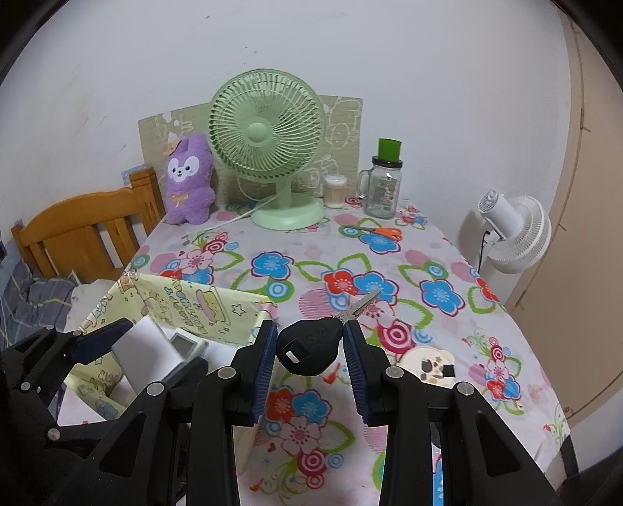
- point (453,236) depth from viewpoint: 78.2 centimeters
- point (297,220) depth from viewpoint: 50.0 centimeters
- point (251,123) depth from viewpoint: 33.0 centimeters
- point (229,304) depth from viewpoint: 21.6 centimeters
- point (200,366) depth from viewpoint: 12.1 centimeters
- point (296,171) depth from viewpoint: 41.5 centimeters
